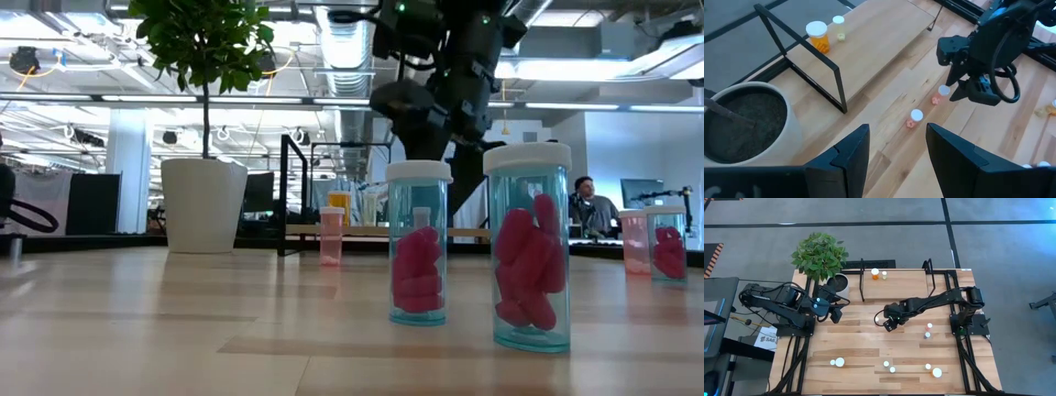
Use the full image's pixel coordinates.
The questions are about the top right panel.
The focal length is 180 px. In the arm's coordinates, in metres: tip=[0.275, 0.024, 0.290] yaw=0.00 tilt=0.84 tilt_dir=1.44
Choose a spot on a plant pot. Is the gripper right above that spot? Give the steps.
Plant pot: at (742, 121)
Going straight down, the gripper lands at: (866, 175)
Error right in the image ≈ -0.193 m
Error up in the image ≈ 0.060 m
Image right, in the arm's axes = (cos(yaw), sin(yaw)) = (cos(0.00), sin(0.00)) = (1.000, 0.000)
Image up, in the arm's axes = (-sin(yaw), cos(yaw)) = (0.000, 1.000)
Move = error right * image right + error up * image up = -0.193 * (1.000, 0.000) + 0.060 * (0.000, 1.000) = (-0.193, 0.060) m
New position = tip + move = (0.275, 0.024) + (-0.193, 0.060) = (0.082, 0.084) m
Distance to move = sqrt((-0.193)^2 + 0.060^2) = 0.202 m
Lined up (within 0.02 m)? 0.202 >= 0.02, so no
